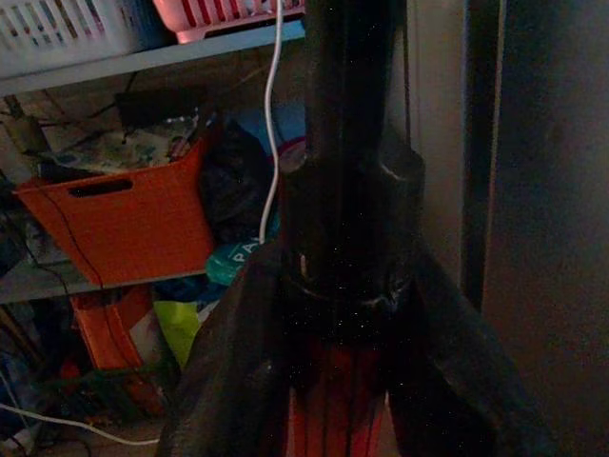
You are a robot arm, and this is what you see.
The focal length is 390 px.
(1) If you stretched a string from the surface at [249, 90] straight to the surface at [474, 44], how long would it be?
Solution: Straight line: 61.2 centimetres.
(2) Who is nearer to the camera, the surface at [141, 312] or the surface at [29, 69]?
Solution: It looks like the surface at [29, 69] is nearer.
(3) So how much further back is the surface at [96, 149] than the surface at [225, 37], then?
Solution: Around 19.7 centimetres deeper.
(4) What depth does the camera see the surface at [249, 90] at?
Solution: Depth: 85.6 centimetres.
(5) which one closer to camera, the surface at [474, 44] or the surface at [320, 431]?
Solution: The surface at [320, 431] is closest.
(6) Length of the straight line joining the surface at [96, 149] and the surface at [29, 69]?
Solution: Somewhere around 19.0 centimetres.
